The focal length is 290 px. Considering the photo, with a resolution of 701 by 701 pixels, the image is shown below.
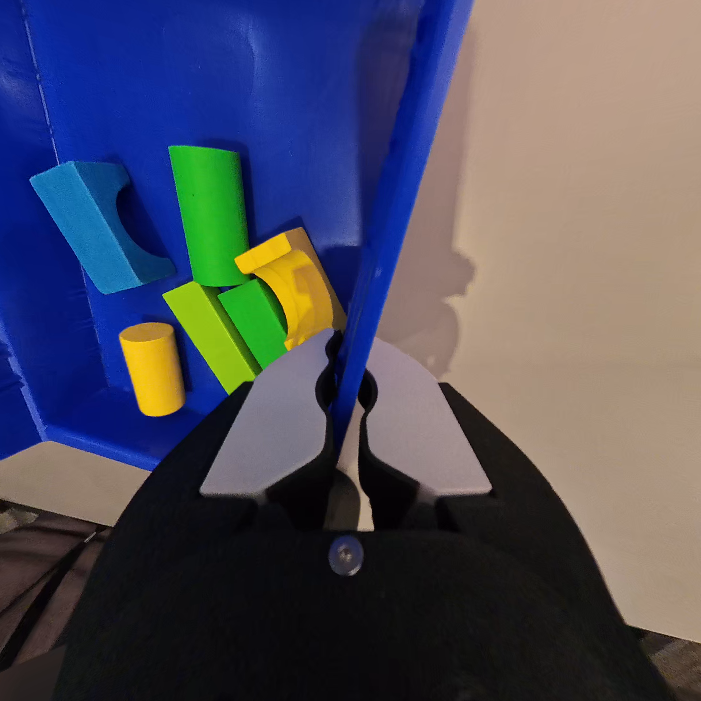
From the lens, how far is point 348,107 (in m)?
0.135

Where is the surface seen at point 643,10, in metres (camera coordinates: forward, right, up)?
(0.109, 0.109, 0.126)

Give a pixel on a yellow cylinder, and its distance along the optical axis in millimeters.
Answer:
(152, 368), 191 millimeters

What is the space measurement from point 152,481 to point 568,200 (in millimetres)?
193

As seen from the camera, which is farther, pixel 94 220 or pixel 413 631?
pixel 94 220

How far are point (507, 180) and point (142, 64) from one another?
7.19 inches

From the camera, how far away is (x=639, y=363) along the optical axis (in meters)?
0.169

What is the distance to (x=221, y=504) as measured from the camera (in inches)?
2.44

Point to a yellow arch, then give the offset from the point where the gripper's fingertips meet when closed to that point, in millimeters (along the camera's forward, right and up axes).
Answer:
(299,284), offset (10, -25, 28)

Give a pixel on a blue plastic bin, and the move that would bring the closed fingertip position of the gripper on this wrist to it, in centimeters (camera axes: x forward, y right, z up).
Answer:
(159, 95), offset (0.0, -9.3, 11.9)

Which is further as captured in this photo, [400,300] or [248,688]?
[400,300]

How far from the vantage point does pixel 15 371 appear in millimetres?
177

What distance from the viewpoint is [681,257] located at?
0.466 feet

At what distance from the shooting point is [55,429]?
0.659 feet

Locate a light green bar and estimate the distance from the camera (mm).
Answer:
(207, 334), 174 mm

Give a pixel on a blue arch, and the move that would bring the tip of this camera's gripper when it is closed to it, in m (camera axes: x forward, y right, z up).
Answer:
(95,227), offset (0.006, -0.130, 0.057)

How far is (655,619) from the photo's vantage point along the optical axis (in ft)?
0.936

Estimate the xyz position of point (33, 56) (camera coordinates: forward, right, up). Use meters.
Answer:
(0.146, -0.158, 0.147)

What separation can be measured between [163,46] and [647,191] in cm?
23.2

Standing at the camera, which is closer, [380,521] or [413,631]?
[413,631]

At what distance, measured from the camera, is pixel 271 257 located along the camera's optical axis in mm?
144

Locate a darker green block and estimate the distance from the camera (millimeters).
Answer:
(254, 322), 168 millimeters

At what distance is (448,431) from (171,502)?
67 millimetres
